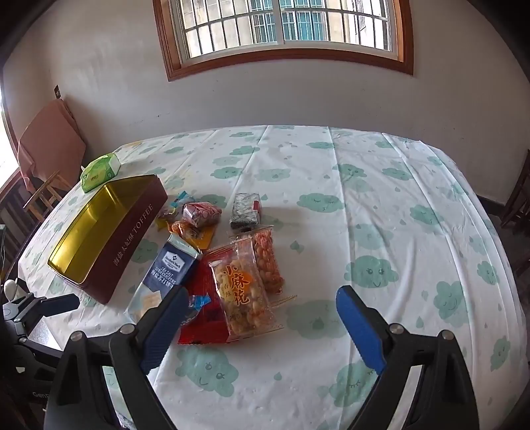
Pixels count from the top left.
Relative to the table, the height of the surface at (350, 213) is zero millimetres.
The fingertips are eighty-one millimetres off the table.
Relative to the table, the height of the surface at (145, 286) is twenty-six millimetres.
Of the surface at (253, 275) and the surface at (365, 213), the surface at (253, 275) is higher.
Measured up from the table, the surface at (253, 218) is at twenty-five millimetres.
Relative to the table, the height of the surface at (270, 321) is twenty-three millimetres.
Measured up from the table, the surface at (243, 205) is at twenty-seven millimetres.
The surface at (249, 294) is thirty-one millimetres above the table.
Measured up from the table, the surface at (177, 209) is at thirty-two millimetres.
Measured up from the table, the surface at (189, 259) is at thirty-seven millimetres.
